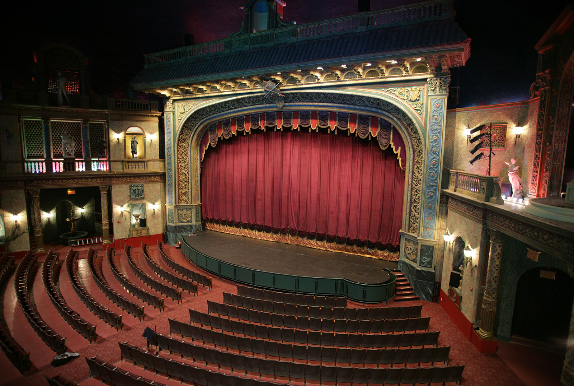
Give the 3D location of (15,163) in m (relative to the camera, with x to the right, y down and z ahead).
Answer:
(-12.31, -1.32, 14.90)

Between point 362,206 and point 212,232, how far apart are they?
325 inches

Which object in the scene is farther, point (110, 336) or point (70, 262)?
point (70, 262)

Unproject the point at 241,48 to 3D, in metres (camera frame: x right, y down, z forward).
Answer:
(-1.93, -6.17, 14.06)

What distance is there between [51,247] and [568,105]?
72.4 feet

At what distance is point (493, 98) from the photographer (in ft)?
37.4

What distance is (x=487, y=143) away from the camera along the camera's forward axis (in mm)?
10805

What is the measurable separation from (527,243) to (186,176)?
14.9 m

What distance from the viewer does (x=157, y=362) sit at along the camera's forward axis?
23.9 ft

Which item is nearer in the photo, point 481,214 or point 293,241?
point 481,214

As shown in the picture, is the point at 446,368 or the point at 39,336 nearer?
the point at 446,368

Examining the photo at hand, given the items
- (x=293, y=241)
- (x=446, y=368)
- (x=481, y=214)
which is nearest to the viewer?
(x=446, y=368)

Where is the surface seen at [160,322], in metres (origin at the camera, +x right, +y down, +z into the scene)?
(-3.77, 3.84, 9.78)

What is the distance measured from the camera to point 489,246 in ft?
28.8

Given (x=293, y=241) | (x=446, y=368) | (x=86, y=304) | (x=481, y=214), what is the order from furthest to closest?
(x=293, y=241) → (x=86, y=304) → (x=481, y=214) → (x=446, y=368)

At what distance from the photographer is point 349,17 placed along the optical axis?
11883 mm

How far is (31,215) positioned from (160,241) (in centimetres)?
612

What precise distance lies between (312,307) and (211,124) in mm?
10833

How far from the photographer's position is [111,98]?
16.6 metres

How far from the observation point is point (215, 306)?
32.8 feet

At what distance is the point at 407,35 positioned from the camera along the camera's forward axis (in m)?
10.6

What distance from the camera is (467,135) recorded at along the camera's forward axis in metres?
11.2

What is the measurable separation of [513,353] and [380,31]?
10.4 m
